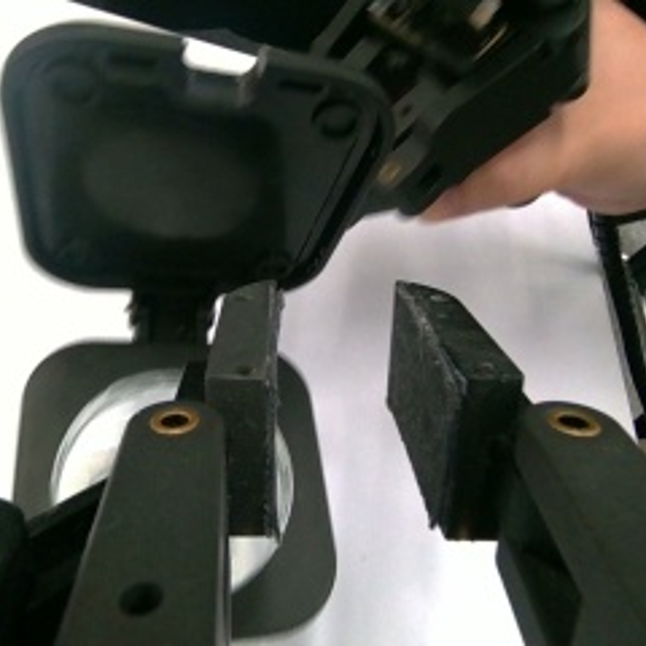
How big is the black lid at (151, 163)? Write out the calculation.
Physical size: about 7.2 cm
Opposite edges: (10, 143), (361, 193)
Apparent size = sqrt((361 - 10)^2 + (193 - 143)^2) = 355 px
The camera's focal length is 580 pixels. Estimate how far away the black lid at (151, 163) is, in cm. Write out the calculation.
Depth = focal length * physical size / apparent size = 580 * 7.2 / 355 = 11.8 cm
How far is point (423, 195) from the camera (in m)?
0.169
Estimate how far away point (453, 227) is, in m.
0.328
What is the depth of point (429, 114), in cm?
15.8
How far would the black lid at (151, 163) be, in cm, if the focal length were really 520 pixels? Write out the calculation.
Depth = focal length * physical size / apparent size = 520 * 7.2 / 355 = 10.5 cm
